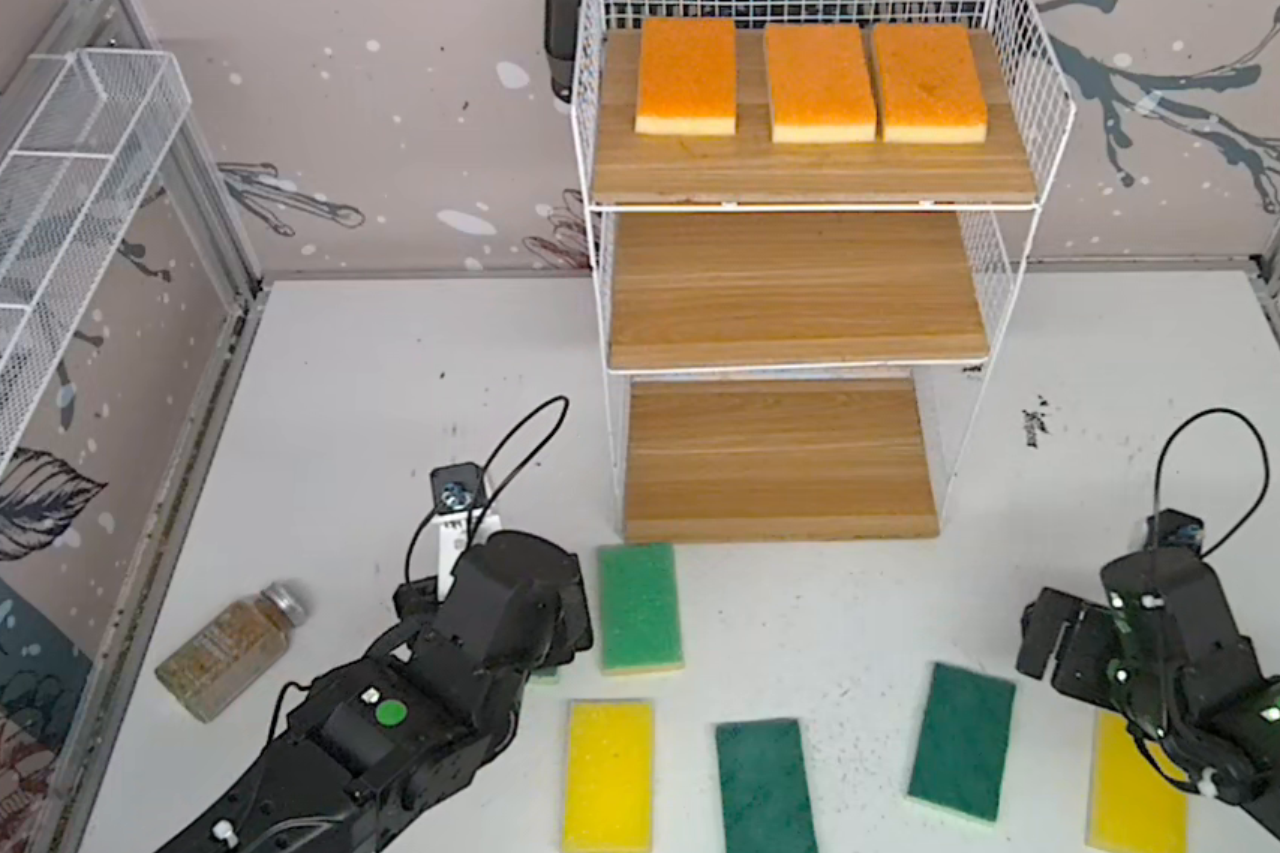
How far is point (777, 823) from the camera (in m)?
0.83
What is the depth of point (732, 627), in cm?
95.6
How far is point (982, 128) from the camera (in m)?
0.73
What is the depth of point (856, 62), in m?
0.77
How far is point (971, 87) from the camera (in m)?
0.75
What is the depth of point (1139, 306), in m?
1.20
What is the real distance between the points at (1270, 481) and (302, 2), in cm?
91.2
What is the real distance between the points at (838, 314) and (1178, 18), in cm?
48.6
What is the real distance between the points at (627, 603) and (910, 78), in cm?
50.2
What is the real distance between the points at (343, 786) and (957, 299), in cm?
56.7
